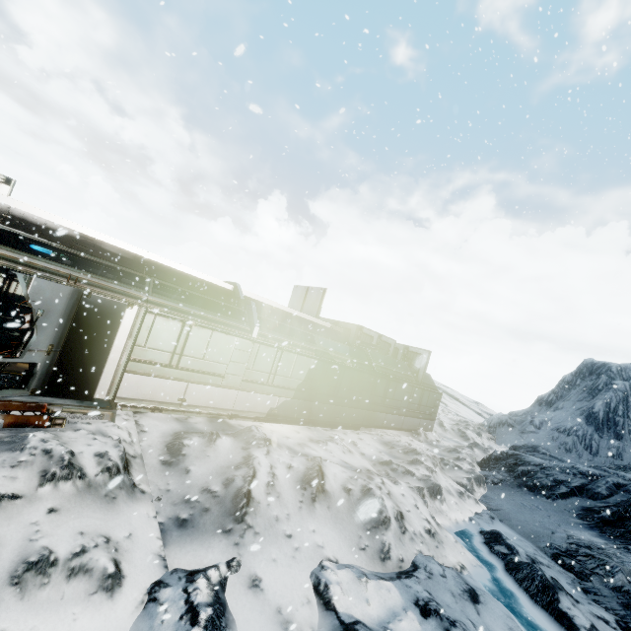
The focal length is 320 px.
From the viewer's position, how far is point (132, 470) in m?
6.73

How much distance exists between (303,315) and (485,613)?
40.4 ft

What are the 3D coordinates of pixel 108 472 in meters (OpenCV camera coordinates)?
(-3.84, 2.93, 5.87)

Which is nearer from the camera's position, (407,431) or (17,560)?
(17,560)

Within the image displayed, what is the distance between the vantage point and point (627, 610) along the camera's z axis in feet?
25.6

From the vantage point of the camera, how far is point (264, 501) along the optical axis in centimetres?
707

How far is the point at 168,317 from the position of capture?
9258mm

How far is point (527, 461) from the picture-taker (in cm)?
1714

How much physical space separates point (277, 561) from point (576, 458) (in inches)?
1154

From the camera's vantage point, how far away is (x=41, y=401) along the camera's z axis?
729 centimetres

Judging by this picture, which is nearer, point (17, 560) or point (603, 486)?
point (17, 560)

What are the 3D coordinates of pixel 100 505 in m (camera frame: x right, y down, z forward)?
(-3.71, 3.27, 5.43)

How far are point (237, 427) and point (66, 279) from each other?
641cm

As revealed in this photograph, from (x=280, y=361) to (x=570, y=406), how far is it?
3178 cm

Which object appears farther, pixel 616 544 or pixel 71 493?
pixel 616 544

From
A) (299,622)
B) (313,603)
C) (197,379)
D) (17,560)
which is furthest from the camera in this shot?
(197,379)

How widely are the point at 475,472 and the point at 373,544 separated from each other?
971 cm

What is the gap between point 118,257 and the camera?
33.9 ft

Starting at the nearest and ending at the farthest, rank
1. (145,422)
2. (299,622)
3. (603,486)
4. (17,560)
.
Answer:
(17,560) < (299,622) < (145,422) < (603,486)

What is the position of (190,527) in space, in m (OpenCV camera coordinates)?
(-2.37, 4.04, 6.00)

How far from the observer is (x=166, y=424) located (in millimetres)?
8906

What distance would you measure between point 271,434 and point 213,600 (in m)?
6.16

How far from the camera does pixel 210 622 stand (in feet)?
14.3
